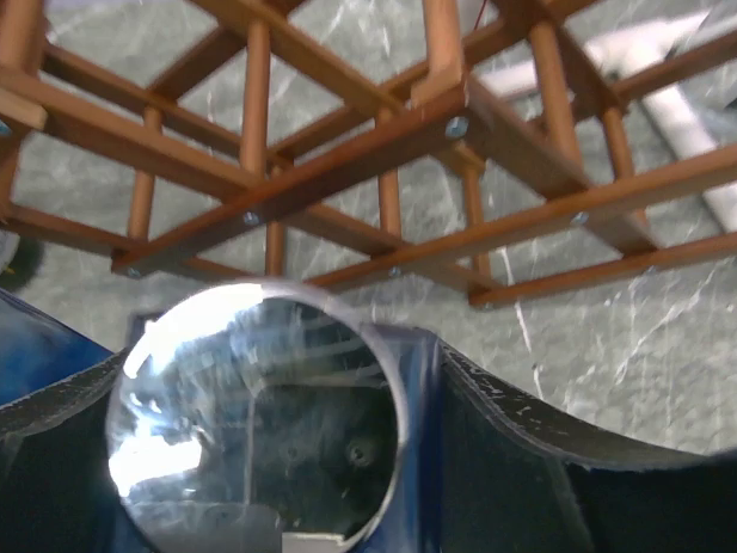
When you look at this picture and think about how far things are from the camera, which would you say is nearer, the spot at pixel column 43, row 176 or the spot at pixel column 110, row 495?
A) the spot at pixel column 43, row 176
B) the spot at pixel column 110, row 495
B)
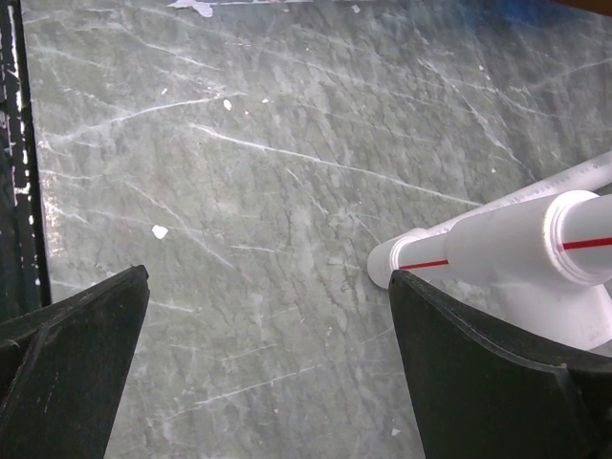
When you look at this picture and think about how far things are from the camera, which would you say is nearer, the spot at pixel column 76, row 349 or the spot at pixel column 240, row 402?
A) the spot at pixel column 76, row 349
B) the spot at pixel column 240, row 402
A)
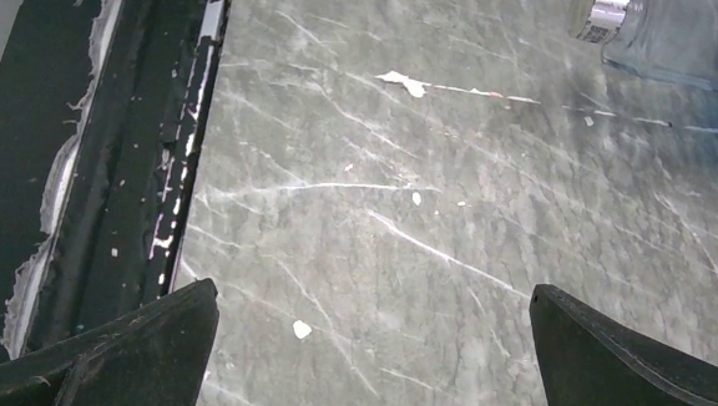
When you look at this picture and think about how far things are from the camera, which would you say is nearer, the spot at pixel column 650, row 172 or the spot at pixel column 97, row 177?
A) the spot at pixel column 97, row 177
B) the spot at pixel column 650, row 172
A)
